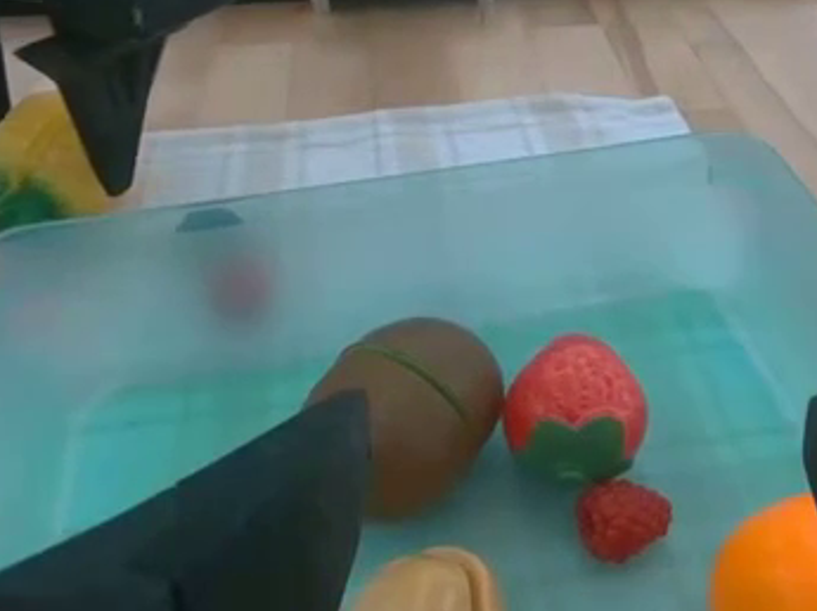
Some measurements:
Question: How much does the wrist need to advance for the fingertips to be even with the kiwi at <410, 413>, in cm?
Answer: 9.5

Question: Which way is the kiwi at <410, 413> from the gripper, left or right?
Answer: left

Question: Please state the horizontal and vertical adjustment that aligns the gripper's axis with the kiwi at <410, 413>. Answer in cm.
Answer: 3.9 left and 4.6 down

